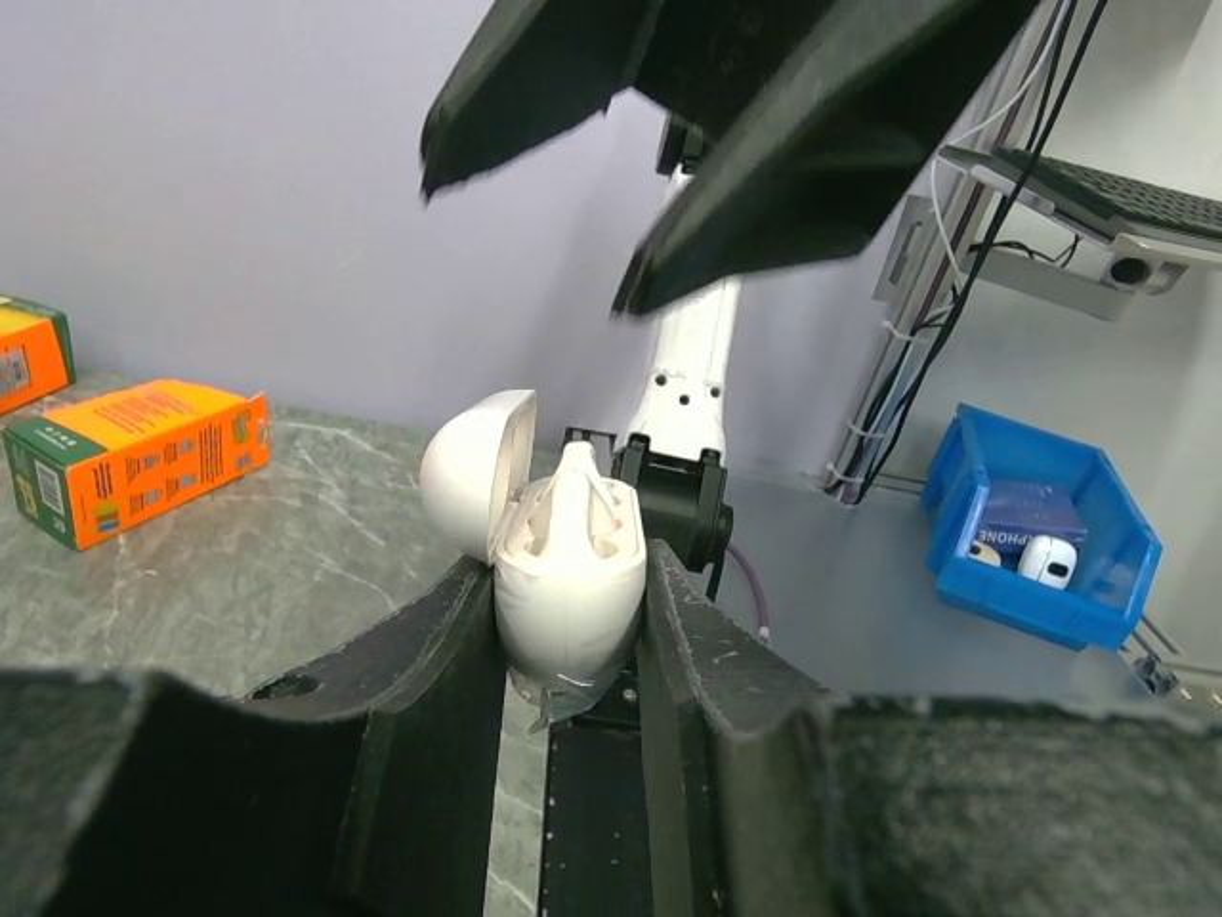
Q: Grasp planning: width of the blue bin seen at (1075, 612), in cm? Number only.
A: 22.1
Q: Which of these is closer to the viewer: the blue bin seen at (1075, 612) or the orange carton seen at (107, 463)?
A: orange carton
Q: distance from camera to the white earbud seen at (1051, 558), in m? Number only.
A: 0.699
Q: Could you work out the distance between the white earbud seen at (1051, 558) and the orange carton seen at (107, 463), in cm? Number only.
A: 78.4
